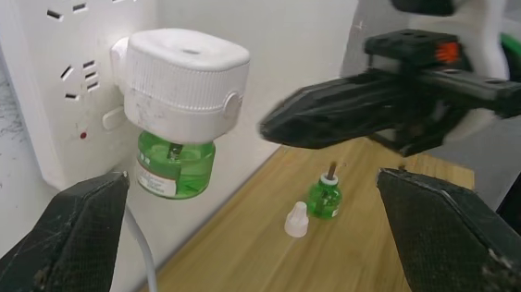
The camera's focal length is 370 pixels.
> After turning the picture upside down, would the small white translucent cap at pixel (x=297, y=221) end up nearer the bottom edge than the green bottle at pixel (x=172, y=170)?
[1] yes [2] no
2
> If a printed copy of the photo were rotated by 180 degrees once, where would the green bottle at pixel (x=172, y=170) be, right or left?
[1] right [2] left
1
> After the wrist spins the camera half a turn around its viewing axis, where would the small white translucent cap at pixel (x=297, y=221) be relative to the green bottle at pixel (x=172, y=170): right or left?
[1] right [2] left
2
> Which wording, closer to or farther from, turns 'the small white translucent cap at pixel (x=297, y=221) is ___ the lens than the green bottle at pixel (x=172, y=170)' into an incorrect statement?
[1] closer to [2] farther from
1
> If a robot cleared objects in order of distance from the camera, nearest first, would the green bottle at pixel (x=172, y=170) be cleared before the small white translucent cap at pixel (x=297, y=221)?
[1] no [2] yes
2
